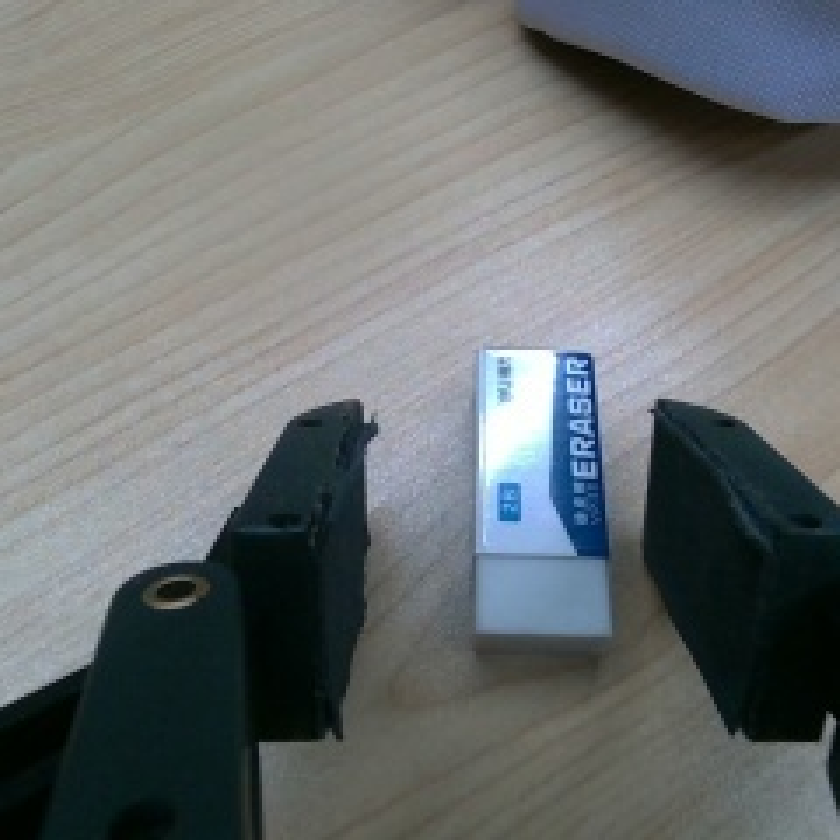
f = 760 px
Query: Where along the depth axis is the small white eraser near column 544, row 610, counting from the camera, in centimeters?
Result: 9.7cm
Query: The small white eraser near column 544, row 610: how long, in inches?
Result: 1.7in
